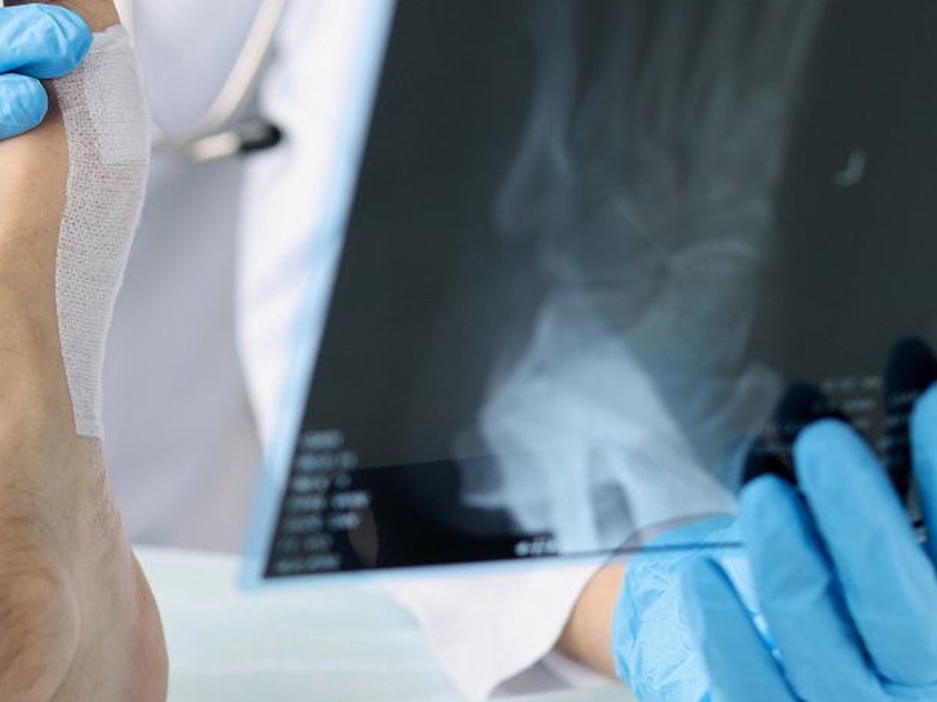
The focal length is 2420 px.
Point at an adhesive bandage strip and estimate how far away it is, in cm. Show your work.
Position in the image: (97, 208)
Edge pixels: (77, 432), (112, 26)
Size in pixels = √((112 - 77)² + (432 - 26)²) = 408 px
Real size ≈ 10.6 cm
Depth = focal length · real size / size in pixels = 2420 · 10.6 / 408 = 62.9 cm
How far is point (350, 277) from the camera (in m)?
0.48
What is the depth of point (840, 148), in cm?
50.5
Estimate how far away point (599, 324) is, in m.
0.51
